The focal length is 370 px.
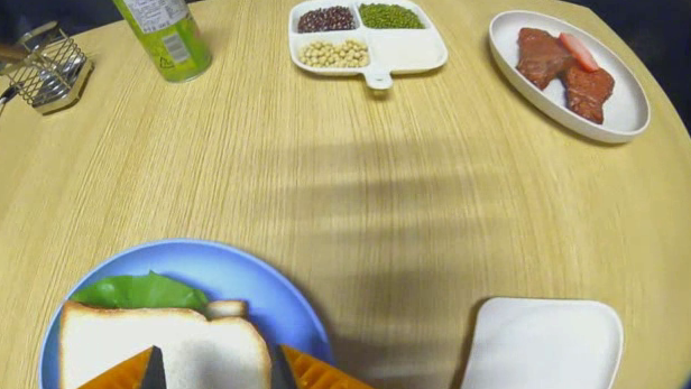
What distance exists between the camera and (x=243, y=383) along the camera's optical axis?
0.585ft

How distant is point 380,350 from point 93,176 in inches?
12.42

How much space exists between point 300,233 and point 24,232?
285mm

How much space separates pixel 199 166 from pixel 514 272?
0.275 meters

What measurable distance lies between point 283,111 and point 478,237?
0.209 metres

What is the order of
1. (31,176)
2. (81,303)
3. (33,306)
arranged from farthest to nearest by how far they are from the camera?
(31,176) > (33,306) > (81,303)

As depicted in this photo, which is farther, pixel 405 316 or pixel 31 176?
pixel 31 176

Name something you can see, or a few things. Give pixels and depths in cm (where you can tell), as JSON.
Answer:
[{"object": "blue plate", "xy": [272, 298], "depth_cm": 21.7}, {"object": "empty white tray", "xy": [546, 369]}, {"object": "oval dish", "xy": [572, 76]}, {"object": "small wire rack", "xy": [47, 68]}, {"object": "round wooden table", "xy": [339, 202], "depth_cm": 27.6}, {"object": "bottle", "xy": [157, 11], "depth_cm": 26.8}]

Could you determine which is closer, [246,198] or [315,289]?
[315,289]

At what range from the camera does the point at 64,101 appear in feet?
1.144

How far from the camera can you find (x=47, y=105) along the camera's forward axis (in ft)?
1.128

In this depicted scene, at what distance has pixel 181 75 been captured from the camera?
353 millimetres

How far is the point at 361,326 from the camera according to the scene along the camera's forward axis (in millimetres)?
226

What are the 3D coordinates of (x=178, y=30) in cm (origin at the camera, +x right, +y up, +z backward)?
(-14.8, 18.9, -30.2)

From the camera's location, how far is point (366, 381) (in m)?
0.206

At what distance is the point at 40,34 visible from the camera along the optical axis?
323 millimetres

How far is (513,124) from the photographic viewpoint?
31.3cm

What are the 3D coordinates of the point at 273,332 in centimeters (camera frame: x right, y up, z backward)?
(-4.0, -9.8, -21.1)
